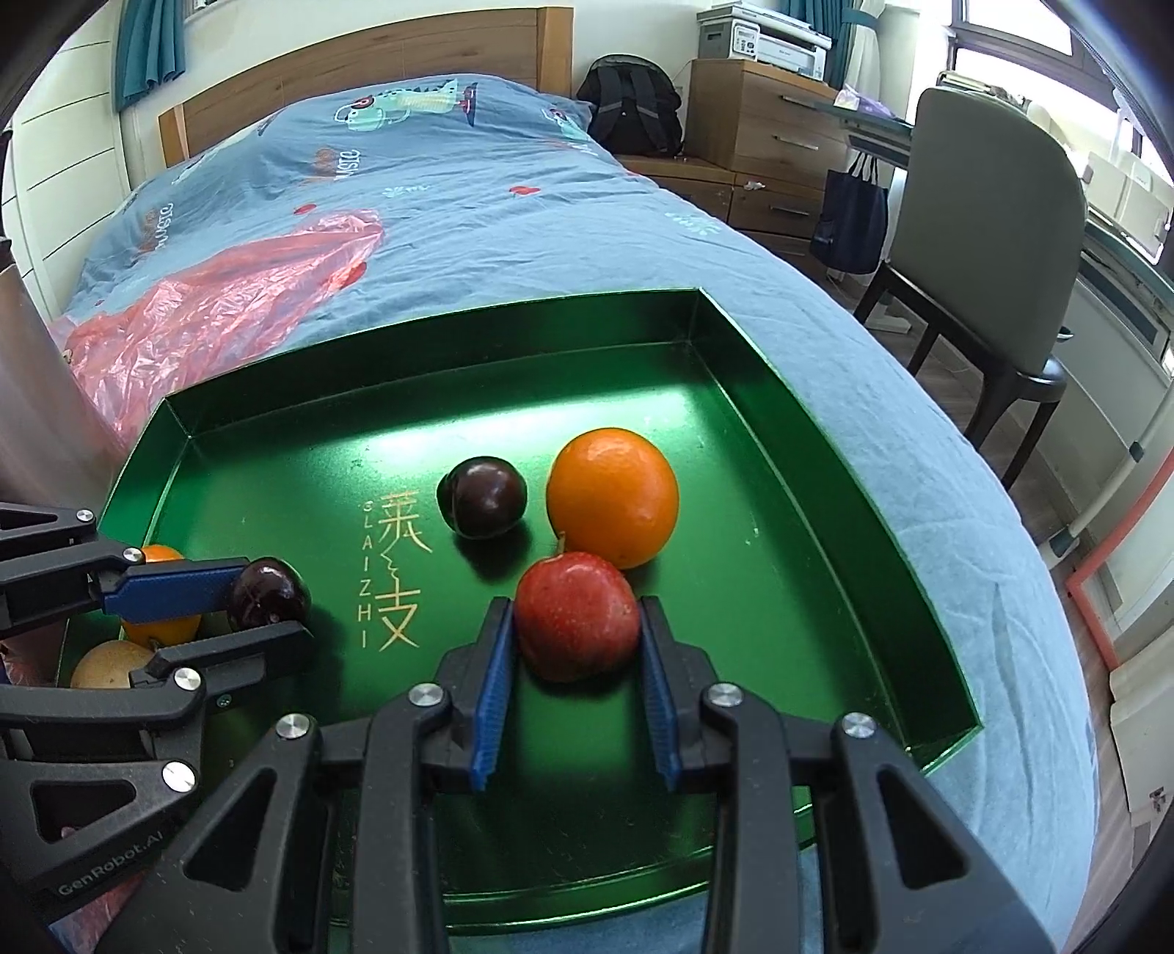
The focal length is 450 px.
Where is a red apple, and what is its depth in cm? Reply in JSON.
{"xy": [577, 617], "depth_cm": 10.2}
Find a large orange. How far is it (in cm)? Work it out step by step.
Pixel: (613, 496)
Edge pixels: (549, 473), (677, 519)
Apparent span = sqrt((677 - 549)^2 + (519 - 473)^2) = 136 px
True span ≈ 3.9 cm
Distance = focal length * true span / apparent span = 450 * 3.9 / 136 = 12.9 cm
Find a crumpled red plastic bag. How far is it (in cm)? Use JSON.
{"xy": [221, 301], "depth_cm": 28.0}
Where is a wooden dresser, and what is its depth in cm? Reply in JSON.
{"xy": [764, 133], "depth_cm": 99.5}
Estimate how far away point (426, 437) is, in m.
0.179
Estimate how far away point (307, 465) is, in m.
0.170
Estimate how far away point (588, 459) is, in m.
0.123
